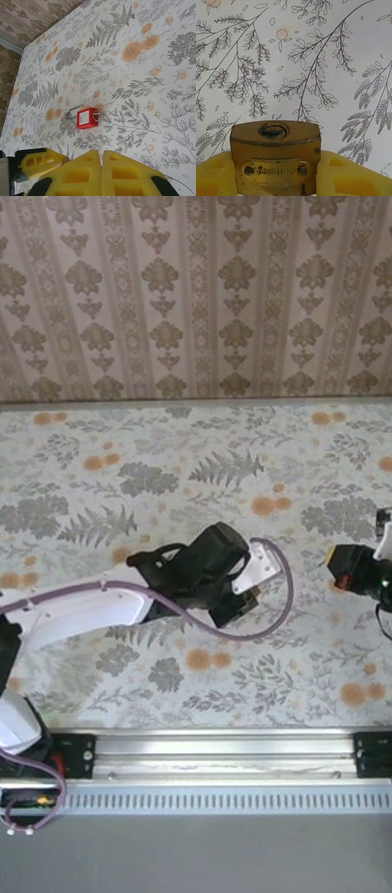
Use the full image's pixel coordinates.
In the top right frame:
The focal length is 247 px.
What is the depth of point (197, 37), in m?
0.206
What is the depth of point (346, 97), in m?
0.185
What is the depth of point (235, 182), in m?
0.074
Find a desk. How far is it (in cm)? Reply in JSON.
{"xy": [364, 19], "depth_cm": 19.5}
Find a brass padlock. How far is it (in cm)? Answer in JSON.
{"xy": [275, 145], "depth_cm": 8.0}
